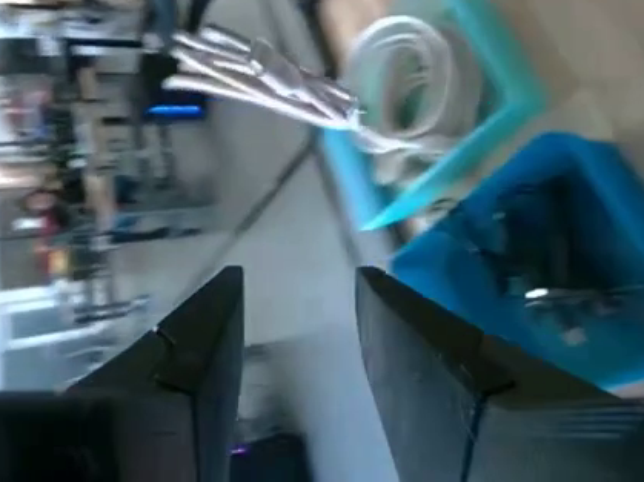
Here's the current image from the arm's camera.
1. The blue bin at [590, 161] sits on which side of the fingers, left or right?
right
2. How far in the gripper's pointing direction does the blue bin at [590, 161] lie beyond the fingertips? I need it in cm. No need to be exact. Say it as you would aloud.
twenty-six centimetres
